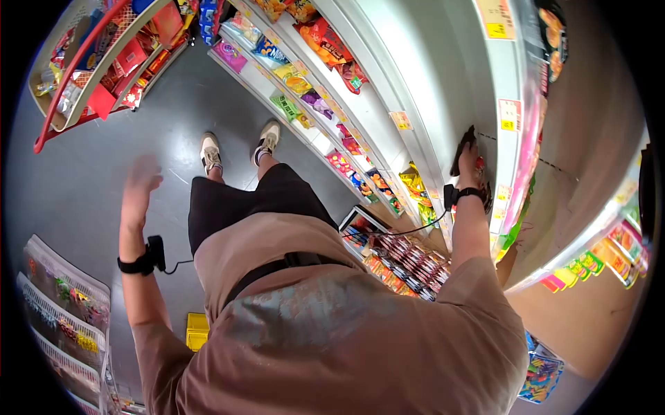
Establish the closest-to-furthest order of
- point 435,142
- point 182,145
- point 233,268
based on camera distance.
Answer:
point 233,268 → point 435,142 → point 182,145

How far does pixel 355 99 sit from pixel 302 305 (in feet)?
1.81

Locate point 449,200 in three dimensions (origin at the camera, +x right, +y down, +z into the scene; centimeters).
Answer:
(30.8, 0.8, 49.3)

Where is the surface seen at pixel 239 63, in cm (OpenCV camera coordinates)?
(-39.8, -58.5, 73.1)

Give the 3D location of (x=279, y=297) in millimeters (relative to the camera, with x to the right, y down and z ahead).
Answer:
(-64, 125, 240)

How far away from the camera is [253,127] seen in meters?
1.07

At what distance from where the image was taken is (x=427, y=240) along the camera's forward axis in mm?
1271

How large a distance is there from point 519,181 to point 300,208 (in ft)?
1.79

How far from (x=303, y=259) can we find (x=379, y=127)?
21.14 inches

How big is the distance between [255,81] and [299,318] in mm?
1000

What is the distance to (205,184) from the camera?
62.8cm

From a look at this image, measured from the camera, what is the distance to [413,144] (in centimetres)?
44.9

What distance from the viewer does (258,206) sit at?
588mm

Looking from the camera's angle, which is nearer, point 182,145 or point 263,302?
point 263,302

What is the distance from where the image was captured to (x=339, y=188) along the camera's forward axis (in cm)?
164.8

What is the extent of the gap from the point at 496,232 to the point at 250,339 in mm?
581

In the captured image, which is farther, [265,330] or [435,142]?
[435,142]

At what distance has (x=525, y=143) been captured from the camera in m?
0.20

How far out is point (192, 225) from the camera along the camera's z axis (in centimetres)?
51.4

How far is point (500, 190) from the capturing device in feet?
0.98

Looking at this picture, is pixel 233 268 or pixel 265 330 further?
pixel 233 268

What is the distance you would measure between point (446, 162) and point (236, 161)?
1.07 metres

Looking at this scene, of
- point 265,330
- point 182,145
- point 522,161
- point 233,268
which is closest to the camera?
point 265,330
